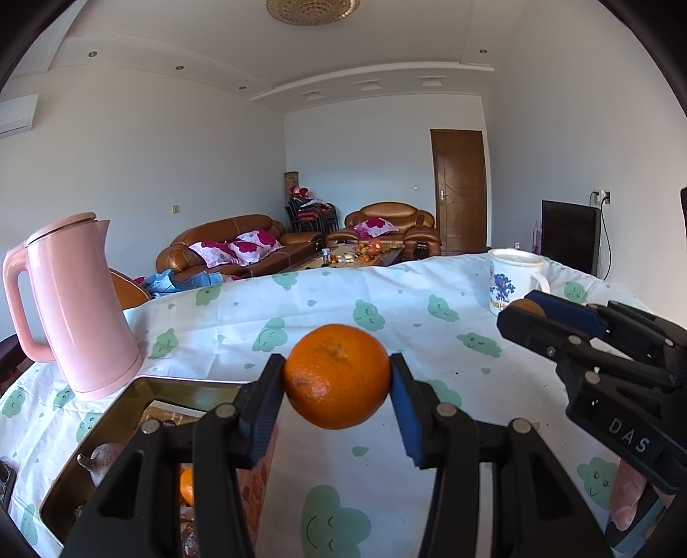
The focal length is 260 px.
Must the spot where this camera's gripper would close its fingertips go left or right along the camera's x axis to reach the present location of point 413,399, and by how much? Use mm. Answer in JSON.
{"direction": "right", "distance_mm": 27}

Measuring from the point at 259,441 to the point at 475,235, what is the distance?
14.835ft

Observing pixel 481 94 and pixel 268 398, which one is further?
pixel 481 94

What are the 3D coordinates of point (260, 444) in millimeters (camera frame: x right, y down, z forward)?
(-24, 48, 72)

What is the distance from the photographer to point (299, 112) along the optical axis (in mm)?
3920

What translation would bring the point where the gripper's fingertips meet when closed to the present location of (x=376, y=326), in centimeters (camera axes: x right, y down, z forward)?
(5.8, 1.2, 23.7)

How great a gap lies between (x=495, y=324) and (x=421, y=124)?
14.184ft

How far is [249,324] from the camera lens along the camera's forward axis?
36.7 centimetres

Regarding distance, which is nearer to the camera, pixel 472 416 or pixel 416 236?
pixel 472 416

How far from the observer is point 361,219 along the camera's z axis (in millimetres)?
3827

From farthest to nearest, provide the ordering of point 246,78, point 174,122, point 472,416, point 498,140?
point 498,140, point 246,78, point 174,122, point 472,416

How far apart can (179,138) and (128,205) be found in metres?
1.04

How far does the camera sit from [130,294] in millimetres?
943

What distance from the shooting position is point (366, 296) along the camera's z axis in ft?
1.34

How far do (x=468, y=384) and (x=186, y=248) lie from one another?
8.443 ft

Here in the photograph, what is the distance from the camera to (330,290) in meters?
0.41

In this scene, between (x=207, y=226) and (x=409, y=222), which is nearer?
(x=207, y=226)

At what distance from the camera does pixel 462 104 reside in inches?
121.41

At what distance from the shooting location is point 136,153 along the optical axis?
1.75 metres

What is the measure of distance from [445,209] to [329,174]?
204.0 centimetres

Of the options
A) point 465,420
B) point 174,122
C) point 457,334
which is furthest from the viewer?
point 174,122

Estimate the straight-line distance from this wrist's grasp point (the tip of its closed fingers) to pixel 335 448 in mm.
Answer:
101

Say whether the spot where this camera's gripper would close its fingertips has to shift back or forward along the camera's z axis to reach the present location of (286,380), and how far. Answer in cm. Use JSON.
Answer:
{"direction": "back", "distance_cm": 3.0}

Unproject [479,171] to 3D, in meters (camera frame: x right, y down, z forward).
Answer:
(2.308, -1.965, 3.431)

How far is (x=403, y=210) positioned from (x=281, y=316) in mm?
3655

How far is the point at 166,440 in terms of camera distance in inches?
2.38

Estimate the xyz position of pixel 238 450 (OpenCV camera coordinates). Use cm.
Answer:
(-2.8, 4.5, 6.2)
